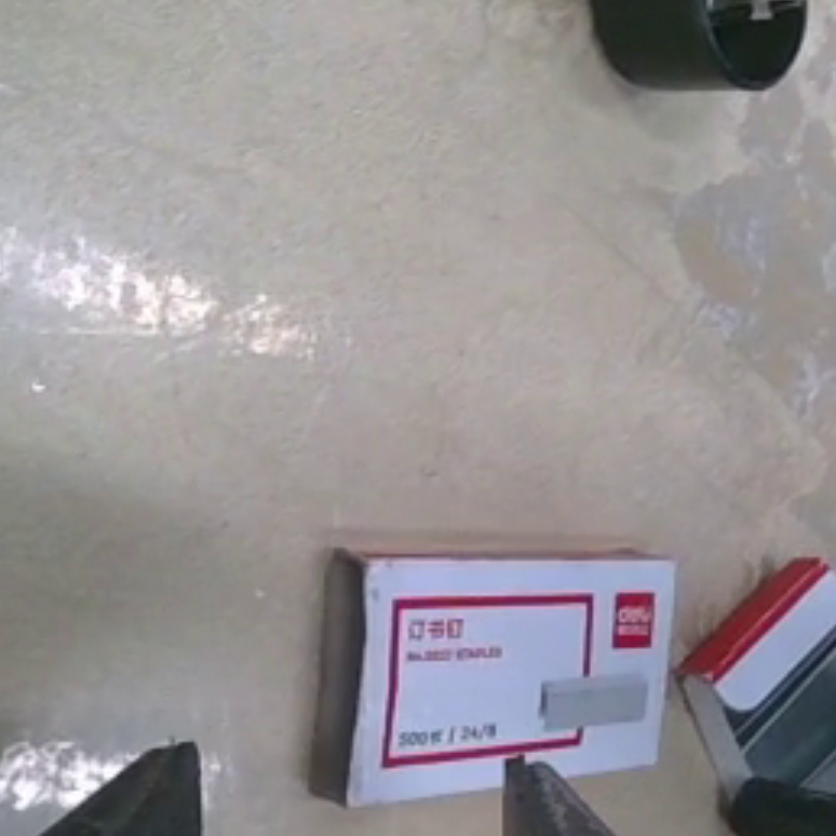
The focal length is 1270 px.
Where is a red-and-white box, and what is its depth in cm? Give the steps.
Location: (468, 665)
Endpoints: (492, 552), (492, 789)
Apparent size = 789 - 552 = 237 px
Real size ≈ 4.0 cm
Depth = focal length * real size / apparent size = 1270 * 4.0 / 237 = 21.4 cm
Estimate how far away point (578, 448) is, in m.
0.226
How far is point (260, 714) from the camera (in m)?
0.194
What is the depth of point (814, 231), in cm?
25.5
